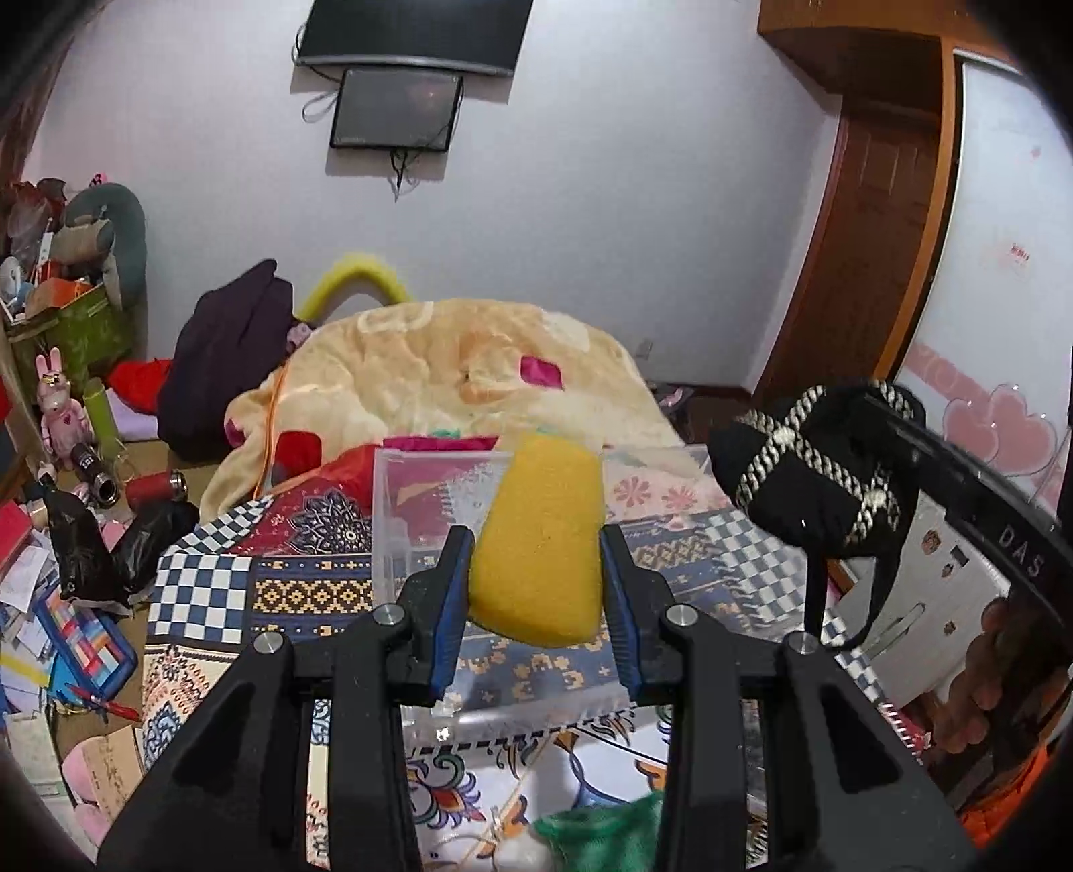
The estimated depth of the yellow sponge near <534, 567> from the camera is 10.2 cm.
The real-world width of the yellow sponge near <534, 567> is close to 3.3 cm.
